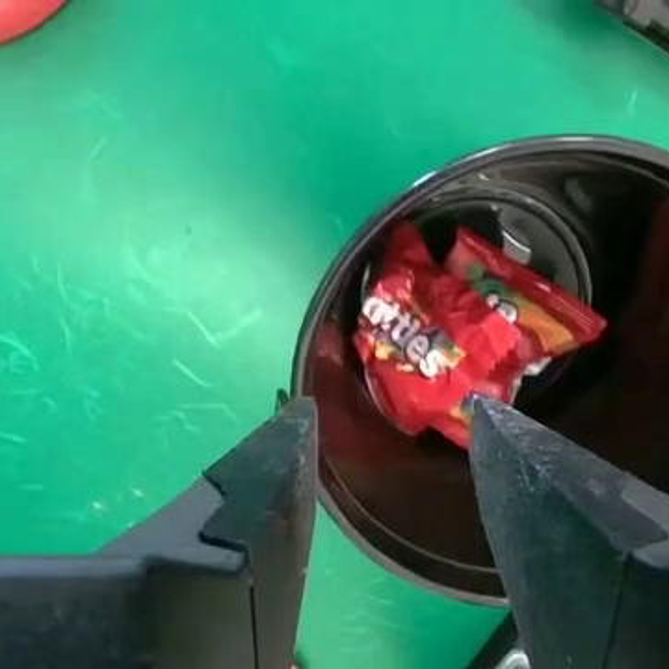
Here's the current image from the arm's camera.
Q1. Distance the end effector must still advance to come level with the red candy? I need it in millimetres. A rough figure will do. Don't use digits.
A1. one hundred twenty-five millimetres

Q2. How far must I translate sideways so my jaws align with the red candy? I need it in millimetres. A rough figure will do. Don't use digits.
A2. right: thirty millimetres

